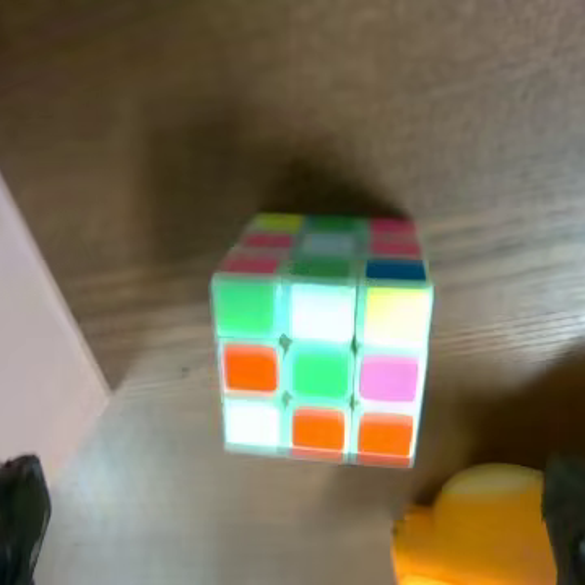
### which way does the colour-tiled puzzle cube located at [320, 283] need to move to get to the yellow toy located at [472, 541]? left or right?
Right.

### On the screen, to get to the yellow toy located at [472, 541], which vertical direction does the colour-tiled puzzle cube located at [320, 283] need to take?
Down.

